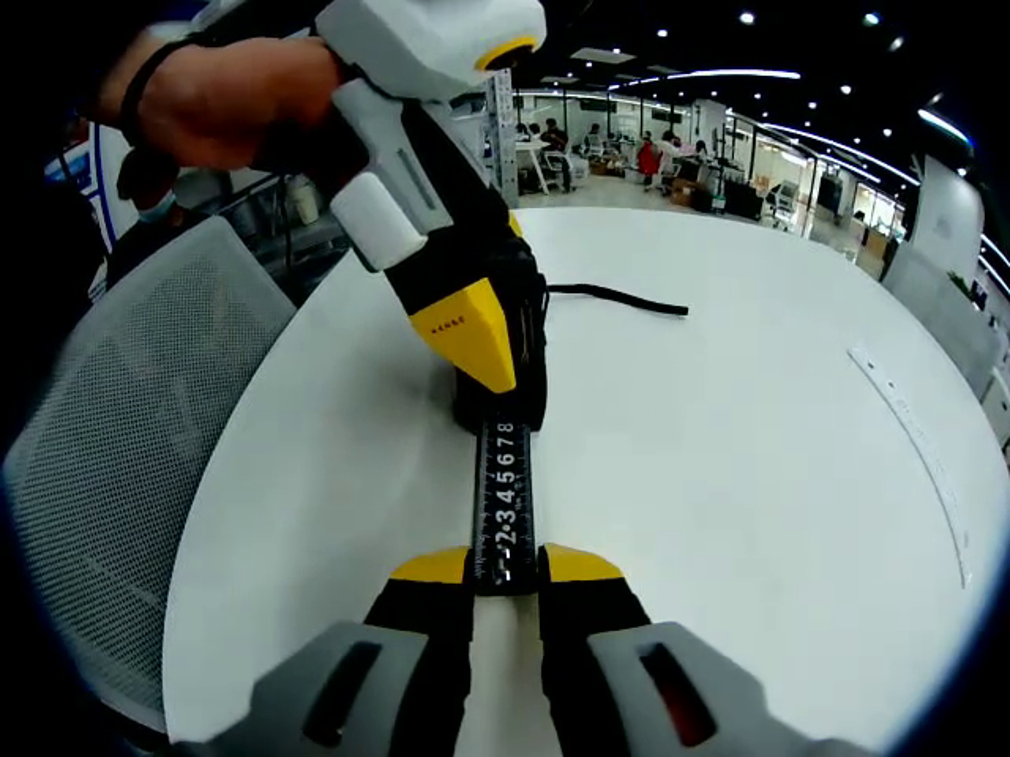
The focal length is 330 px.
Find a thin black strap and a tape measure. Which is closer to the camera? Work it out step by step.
Thin black strap: pixel (591, 290), depth ≈ 27.6 cm
Tape measure: pixel (502, 492), depth ≈ 13.3 cm
Compare the depths: 13.3 < 27.6
Closer to the camera: tape measure
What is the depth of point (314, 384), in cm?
21.6
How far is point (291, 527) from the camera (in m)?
0.14
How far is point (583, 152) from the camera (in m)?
4.53
